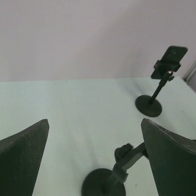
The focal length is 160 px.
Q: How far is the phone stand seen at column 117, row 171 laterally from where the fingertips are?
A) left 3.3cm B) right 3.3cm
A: B
